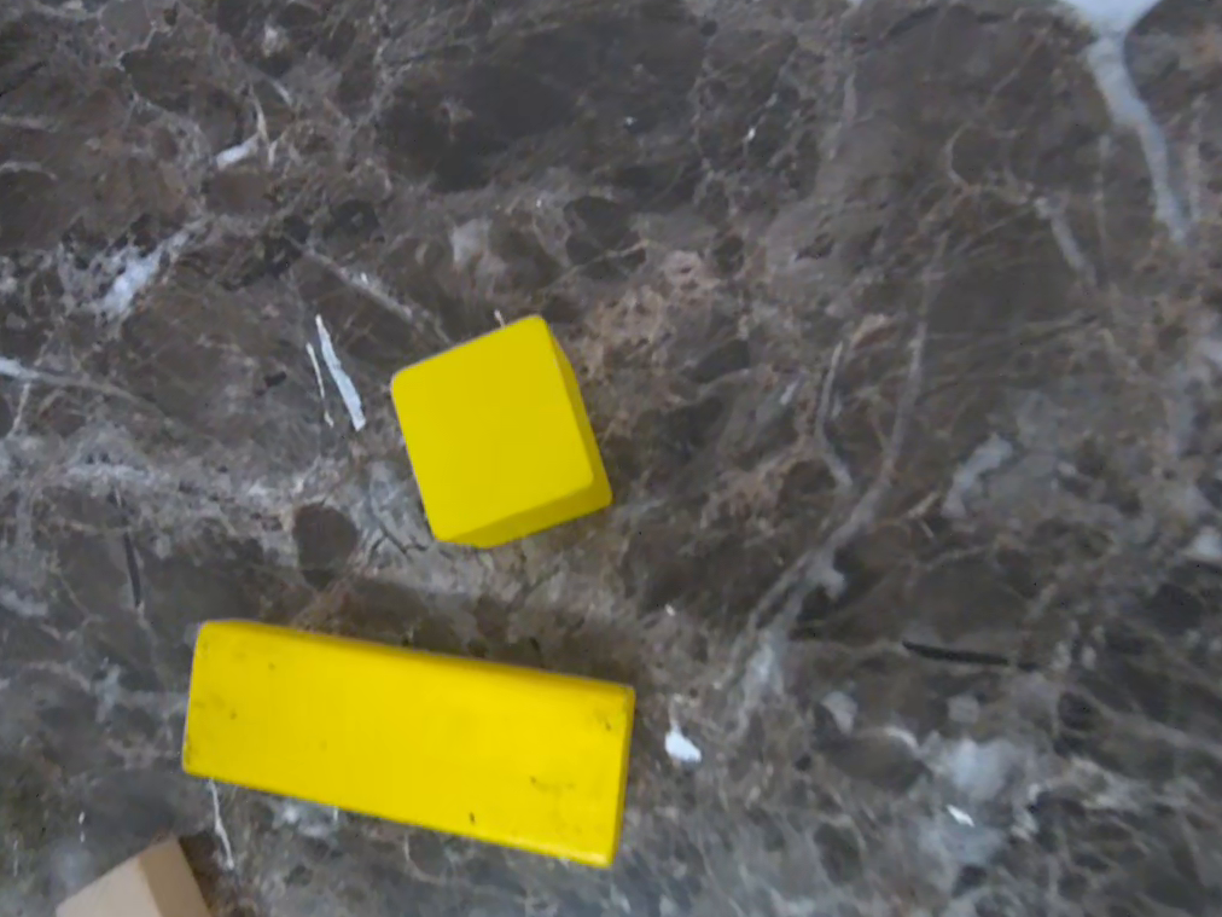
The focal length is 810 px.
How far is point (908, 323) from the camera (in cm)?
15.2
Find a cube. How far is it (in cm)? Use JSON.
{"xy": [498, 429], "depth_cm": 14.0}
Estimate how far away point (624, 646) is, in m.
0.163
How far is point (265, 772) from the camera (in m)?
0.164
